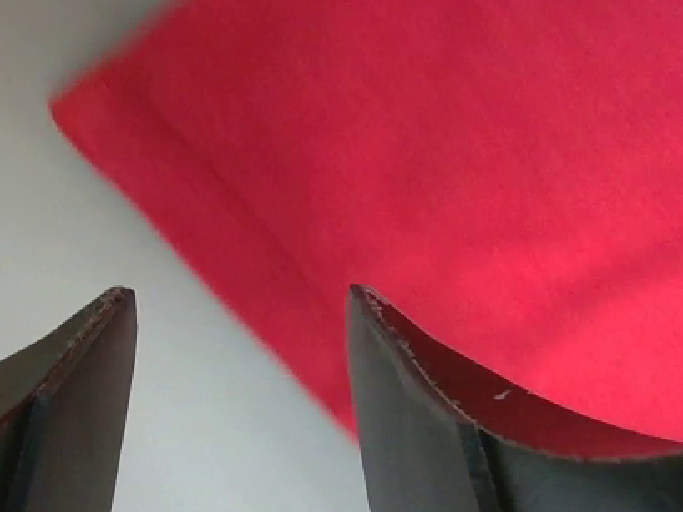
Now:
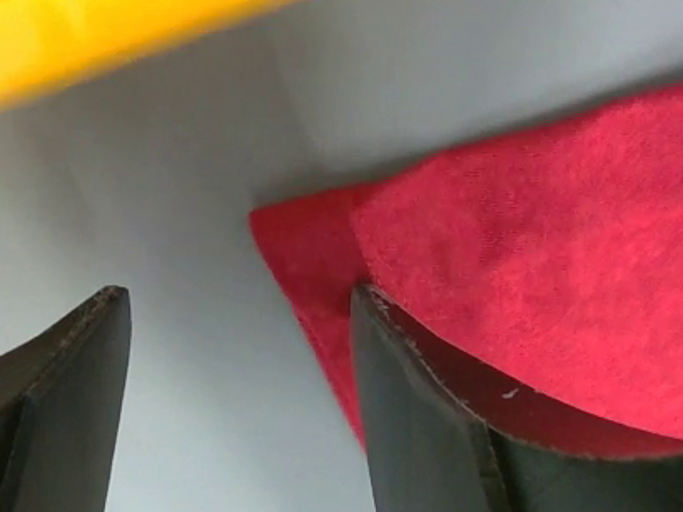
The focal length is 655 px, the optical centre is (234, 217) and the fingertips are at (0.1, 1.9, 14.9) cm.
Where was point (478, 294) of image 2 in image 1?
[275, 146]
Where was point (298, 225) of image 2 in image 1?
[97, 106]
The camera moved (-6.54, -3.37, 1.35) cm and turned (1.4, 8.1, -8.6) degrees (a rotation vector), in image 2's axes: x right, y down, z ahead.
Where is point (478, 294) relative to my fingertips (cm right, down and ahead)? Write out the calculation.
In image 1: (275, 146)
Lens distortion: small
Corrected for the turn = (275, 146) rotated by (-1.4, -8.1, 8.6) degrees = (192, 162)
Parallax in x = 192 - 478 = -286 px
Pixels from centre = 192 - 234 = -42 px
Depth = (focal length · move right - pixels from centre · move ahead) / parallax = (655 · (-6.54) - (-42) · 1.35) / (-286) = (-4283.7 - (-56.7)) / (-286) = -4227 / (-286) = 14.8 cm
Right of the camera = (x - centre x) · depth / focal length = (478 - 234) · 14.8 / 655 = 5.5 cm
Down from the camera = (y - centre y) · depth / focal length = (294 - 217) · 14.8 / 655 = 1.7 cm
Offset = (right, down, depth) - fingertips = (5.5, 1.7, 14.8) - (0.1, 1.9, 14.9) = (5.4, -0.2, -0.1) cm
Between the fingers? no
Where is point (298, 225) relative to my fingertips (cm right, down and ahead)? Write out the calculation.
In image 1: (97, 106)
Lens distortion: small
Corrected for the turn = (97, 106) rotated by (-1.4, -8.1, 8.6) degrees = (16, 91)
Parallax in x = 16 - 298 = -282 px
Pixels from centre = 16 - 234 = -218 px
Depth = (focal length · move right - pixels from centre · move ahead) / parallax = (655 · (-6.54) - (-218) · 1.35) / (-282) = (-4283.7 - (-294.3)) / (-282) = -3989.4 / (-282) = 14.1 cm
Right of the camera = (x - centre x) · depth / focal length = (298 - 234) · 14.1 / 655 = 1.4 cm
Down from the camera = (y - centre y) · depth / focal length = (225 - 217) · 14.1 / 655 = 0.2 cm
Offset = (right, down, depth) - fingertips = (1.4, 0.2, 14.1) - (0.1, 1.9, 14.9) = (1.3, -1.7, -0.8) cm
Between the fingers? maybe
